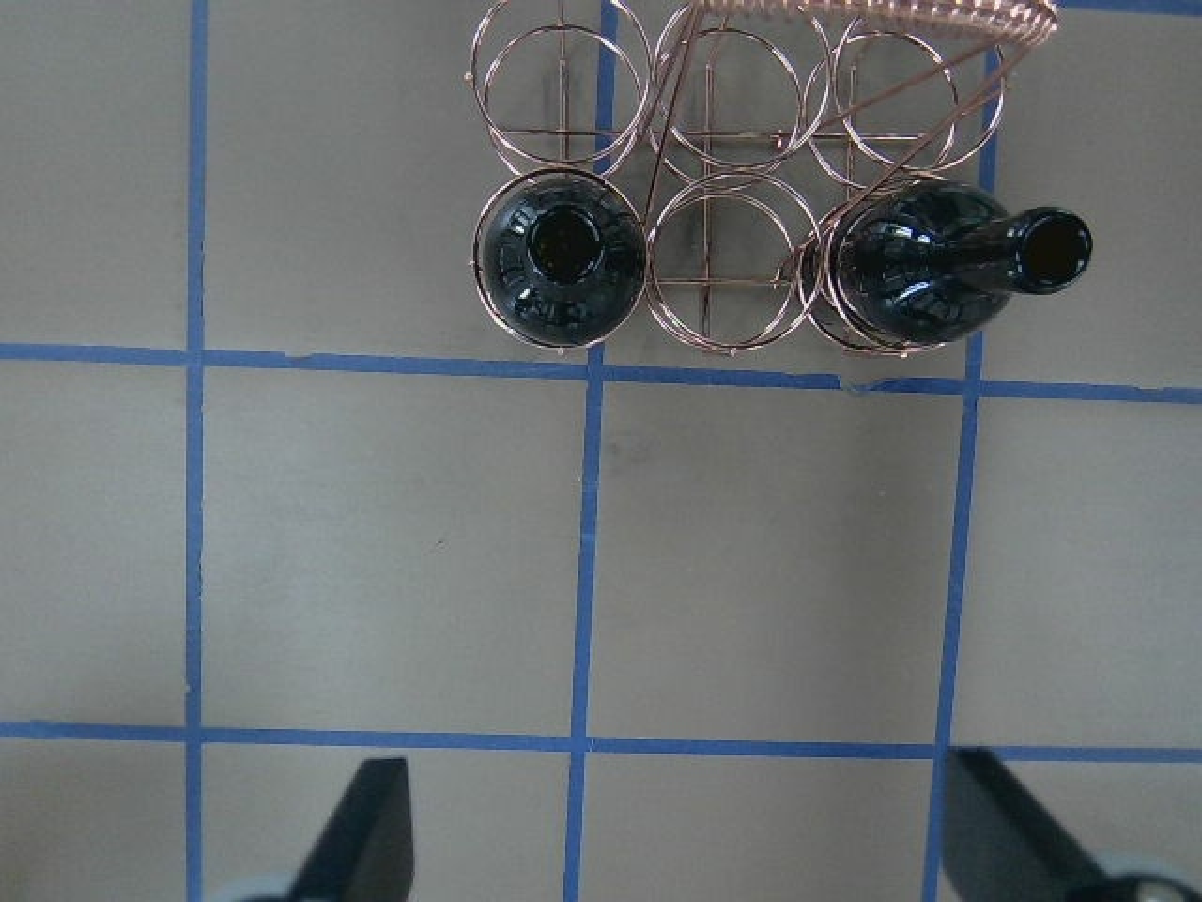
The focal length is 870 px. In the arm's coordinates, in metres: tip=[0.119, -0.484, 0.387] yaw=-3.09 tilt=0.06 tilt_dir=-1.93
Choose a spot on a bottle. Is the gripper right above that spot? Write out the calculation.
Bottle: at (928, 258)
Going straight down, the gripper lands at: (611, 522)
Offset right in the picture ≈ 0.127 m
Offset up in the picture ≈ 0.129 m
Picture right, in the arm's axes = (cos(yaw), sin(yaw)) = (cos(-3.09), sin(-3.09)) = (-0.999, -0.052)
Picture up, in the arm's axes = (-sin(yaw), cos(yaw)) = (0.052, -0.999)
Move = offset right × picture right + offset up × picture up = 0.127 × (-0.999, -0.052) + 0.129 × (0.052, -0.999) = (-0.120, -0.135) m
Target = tip + move = (0.119, -0.484) + (-0.120, -0.135) = (-0.001, -0.619) m
Distance to move = √((-0.120)² + (-0.135)²) = 0.181 m
Lined up (within 0.02 m)? 0.181 ≥ 0.02, so no
